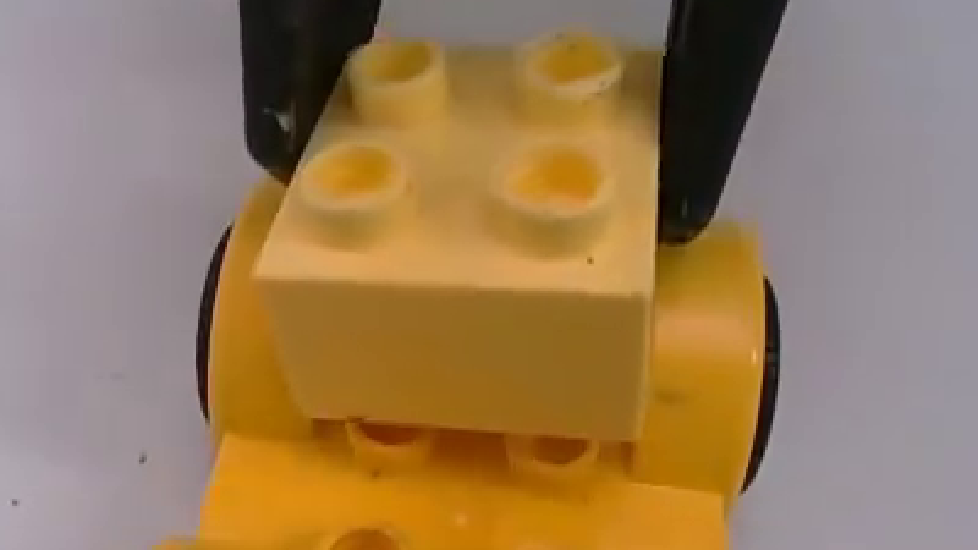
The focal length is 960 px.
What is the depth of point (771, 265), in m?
0.140
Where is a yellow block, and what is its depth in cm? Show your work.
Pixel: (453, 270)
Edges: (278, 216), (654, 240)
Apparent span = √((654 − 278)² + (240 − 216)²) = 377 px
True span ≈ 3.1 cm
Distance from the camera = focal length × true span ÷ apparent span = 960 × 3.1 ÷ 377 = 7.9 cm
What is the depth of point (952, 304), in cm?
13.6
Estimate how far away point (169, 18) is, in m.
0.175
